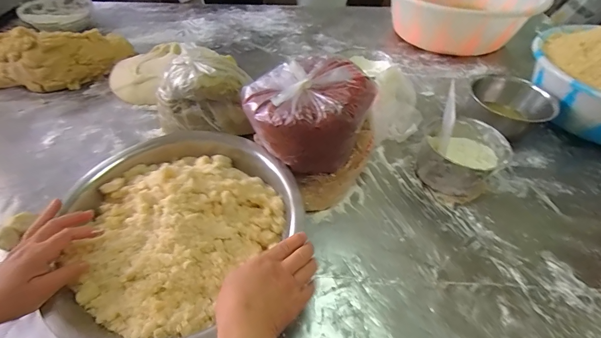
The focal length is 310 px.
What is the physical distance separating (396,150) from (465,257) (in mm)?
265

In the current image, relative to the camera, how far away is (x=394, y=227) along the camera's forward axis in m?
0.558

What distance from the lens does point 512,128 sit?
27.10 inches

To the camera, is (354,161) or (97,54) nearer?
(354,161)

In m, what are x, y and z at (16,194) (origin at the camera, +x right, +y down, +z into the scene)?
(-0.550, 0.050, 0.574)

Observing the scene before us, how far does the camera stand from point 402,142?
2.324 feet

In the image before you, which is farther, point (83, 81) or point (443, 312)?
point (83, 81)

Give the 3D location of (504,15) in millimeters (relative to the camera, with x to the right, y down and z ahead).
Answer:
(553, -417, 857)

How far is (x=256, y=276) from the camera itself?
1.155 ft

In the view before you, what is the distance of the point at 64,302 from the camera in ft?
1.230

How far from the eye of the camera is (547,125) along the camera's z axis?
0.763 m

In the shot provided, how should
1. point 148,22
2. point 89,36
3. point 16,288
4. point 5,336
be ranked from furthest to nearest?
point 148,22, point 89,36, point 5,336, point 16,288

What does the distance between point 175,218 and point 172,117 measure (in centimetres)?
30.9

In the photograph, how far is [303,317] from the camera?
45.1 centimetres

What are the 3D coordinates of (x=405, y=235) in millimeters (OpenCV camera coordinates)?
(186, 118, 547)

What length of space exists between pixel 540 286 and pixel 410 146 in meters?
0.346

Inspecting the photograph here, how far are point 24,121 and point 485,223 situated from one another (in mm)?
1065

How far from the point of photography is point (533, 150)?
0.708m

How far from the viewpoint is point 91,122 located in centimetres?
74.6

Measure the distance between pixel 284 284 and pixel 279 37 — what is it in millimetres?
924

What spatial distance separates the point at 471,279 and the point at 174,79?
0.658 metres

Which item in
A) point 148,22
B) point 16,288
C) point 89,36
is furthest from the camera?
point 148,22

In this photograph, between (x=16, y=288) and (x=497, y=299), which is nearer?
(x=16, y=288)
